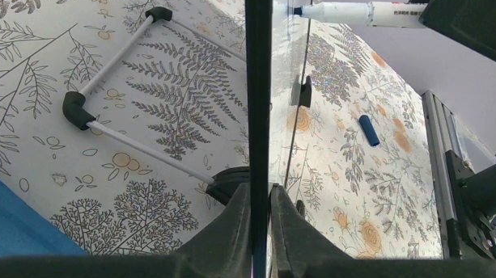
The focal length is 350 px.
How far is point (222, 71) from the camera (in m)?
0.333
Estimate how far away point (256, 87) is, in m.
0.092
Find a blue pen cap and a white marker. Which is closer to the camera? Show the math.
Blue pen cap: at (366, 123), depth ≈ 45.6 cm
White marker: at (396, 14), depth ≈ 14.9 cm
Depths: 14.9 < 45.6
Answer: white marker
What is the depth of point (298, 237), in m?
0.088
